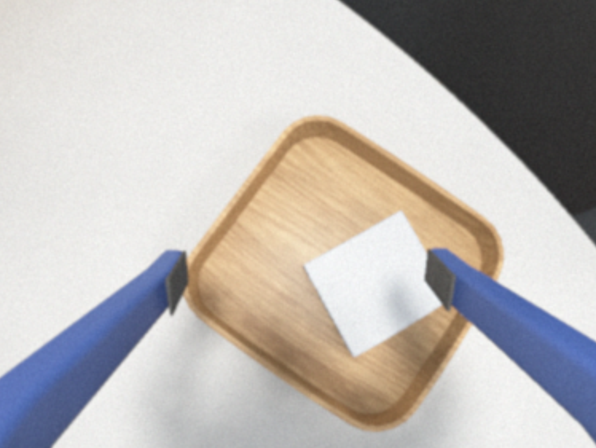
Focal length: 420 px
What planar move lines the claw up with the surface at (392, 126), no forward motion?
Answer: 7.5 cm right, then 4.0 cm up
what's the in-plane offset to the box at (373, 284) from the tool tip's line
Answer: 4.8 cm right, then 5.2 cm down
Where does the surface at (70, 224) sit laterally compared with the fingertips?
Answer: 17.4 cm left
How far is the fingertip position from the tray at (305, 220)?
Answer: about 14.1 cm
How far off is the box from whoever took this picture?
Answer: about 24.9 cm
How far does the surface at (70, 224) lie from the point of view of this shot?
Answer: about 29.9 cm
